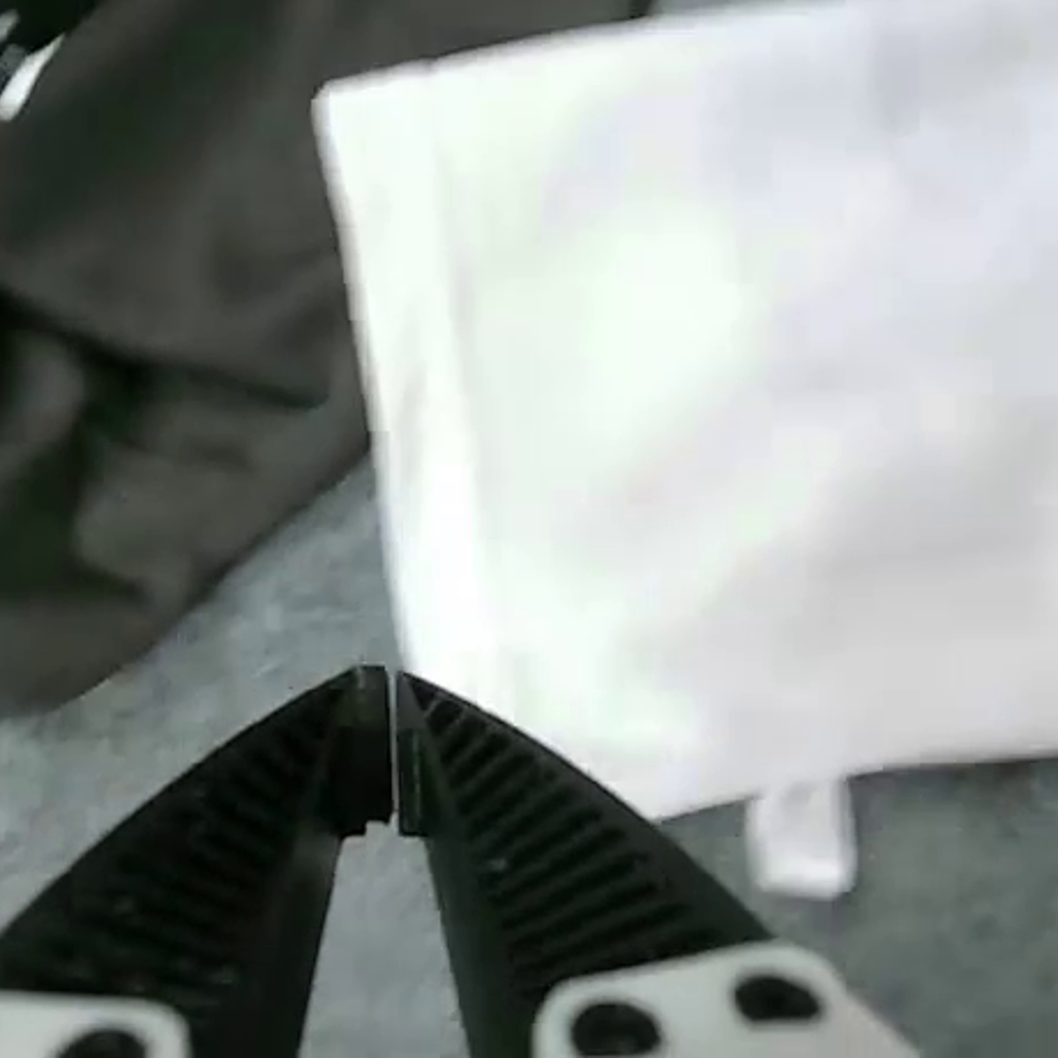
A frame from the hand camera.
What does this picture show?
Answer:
It shows your black gripper fingers next to a piece of white fabric on a grey surface, with a crumpled dark cloth to the left.
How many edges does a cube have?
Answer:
A cube has 12 edges.
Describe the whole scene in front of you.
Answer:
A piece of white fabric with a stitched hem lies on a grey surface, with a small white tab sticking out from its lower edge. To its left is a crumpled dark fabric item. The black ribbed fingers of your gripper reach in from the bottom, with their tips close together near the edge of the white fabric.
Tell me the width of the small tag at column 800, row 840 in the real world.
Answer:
That'd be about 0.020 m.
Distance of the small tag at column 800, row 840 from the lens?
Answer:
Looks like 0.198 m.
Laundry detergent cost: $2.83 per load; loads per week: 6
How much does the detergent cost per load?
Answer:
The detergent costs $2.83 per load.
